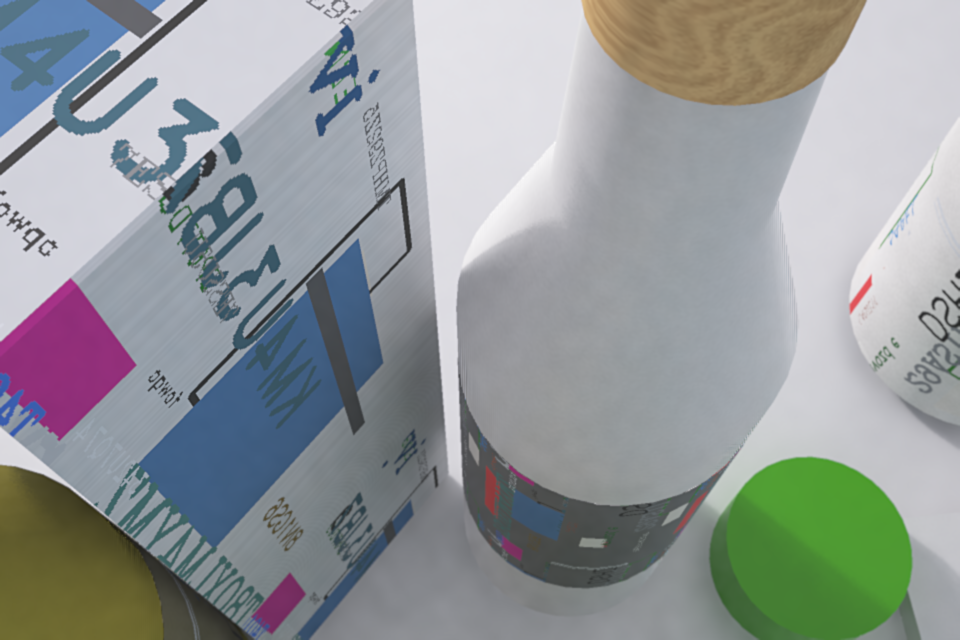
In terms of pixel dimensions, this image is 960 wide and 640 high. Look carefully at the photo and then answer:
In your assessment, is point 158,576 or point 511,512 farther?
point 511,512

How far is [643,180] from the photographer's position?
125 millimetres

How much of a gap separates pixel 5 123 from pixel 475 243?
8.4 centimetres

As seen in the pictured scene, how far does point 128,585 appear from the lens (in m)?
0.176

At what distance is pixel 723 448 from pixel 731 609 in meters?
0.135

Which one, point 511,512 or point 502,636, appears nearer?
point 511,512

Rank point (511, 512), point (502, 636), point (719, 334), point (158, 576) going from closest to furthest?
1. point (719, 334)
2. point (158, 576)
3. point (511, 512)
4. point (502, 636)

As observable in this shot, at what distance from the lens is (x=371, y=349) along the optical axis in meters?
0.196

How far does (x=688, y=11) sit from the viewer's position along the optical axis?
0.324 feet

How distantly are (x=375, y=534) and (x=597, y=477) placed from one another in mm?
119

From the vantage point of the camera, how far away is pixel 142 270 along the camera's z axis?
4.69 inches

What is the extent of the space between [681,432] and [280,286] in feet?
0.218

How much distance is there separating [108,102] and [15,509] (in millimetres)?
79

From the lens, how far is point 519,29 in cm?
38.7

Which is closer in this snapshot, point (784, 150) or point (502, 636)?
point (784, 150)

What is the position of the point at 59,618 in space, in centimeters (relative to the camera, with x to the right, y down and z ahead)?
(-6.4, 4.6, 16.1)

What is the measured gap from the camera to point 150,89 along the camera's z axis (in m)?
0.121

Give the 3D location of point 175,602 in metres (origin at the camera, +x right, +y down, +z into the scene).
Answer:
(-0.060, 0.056, 0.206)

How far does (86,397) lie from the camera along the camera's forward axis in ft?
0.411

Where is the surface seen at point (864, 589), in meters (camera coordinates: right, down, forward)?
(0.101, 0.071, 0.277)

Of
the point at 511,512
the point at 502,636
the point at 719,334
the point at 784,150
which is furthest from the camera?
the point at 502,636

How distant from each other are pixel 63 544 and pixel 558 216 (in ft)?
0.313

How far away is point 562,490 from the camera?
19.1 cm
